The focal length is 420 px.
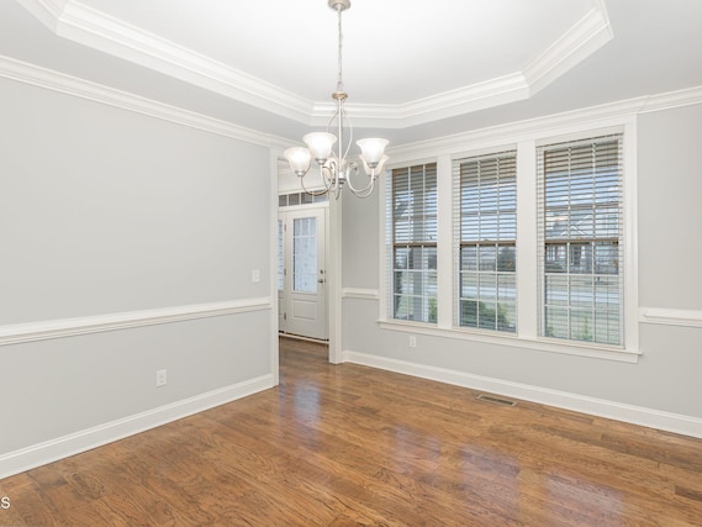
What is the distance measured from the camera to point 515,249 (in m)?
3.91

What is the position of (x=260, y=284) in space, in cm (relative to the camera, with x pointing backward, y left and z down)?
(-423, 90, 21)

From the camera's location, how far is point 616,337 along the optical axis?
337 cm

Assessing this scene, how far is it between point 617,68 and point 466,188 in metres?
1.74

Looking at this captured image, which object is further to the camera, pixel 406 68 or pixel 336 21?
pixel 406 68

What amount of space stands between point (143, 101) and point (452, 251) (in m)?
3.03

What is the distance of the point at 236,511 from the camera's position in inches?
88.1

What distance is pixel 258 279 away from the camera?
4207 millimetres

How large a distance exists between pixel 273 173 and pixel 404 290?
1912 millimetres

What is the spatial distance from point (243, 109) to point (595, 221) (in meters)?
3.05

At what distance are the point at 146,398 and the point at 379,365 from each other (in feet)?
8.14

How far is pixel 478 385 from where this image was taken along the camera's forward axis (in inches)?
161

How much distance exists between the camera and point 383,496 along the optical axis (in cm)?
233

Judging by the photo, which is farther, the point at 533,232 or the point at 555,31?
the point at 533,232

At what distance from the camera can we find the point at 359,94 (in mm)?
3568

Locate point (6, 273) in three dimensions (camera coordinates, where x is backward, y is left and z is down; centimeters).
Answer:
(-263, 210, 6)

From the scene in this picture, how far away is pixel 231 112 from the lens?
354 centimetres

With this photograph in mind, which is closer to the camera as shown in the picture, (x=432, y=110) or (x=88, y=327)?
(x=88, y=327)

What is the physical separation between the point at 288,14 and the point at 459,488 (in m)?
2.90

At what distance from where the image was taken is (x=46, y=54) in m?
2.53

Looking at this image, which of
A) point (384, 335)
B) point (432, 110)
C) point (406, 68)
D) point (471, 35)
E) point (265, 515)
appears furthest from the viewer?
point (384, 335)

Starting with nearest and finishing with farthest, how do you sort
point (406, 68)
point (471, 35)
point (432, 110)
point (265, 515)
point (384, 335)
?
point (265, 515), point (471, 35), point (406, 68), point (432, 110), point (384, 335)

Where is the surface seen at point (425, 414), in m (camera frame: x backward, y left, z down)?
(-3.50, -0.62, 1.26)
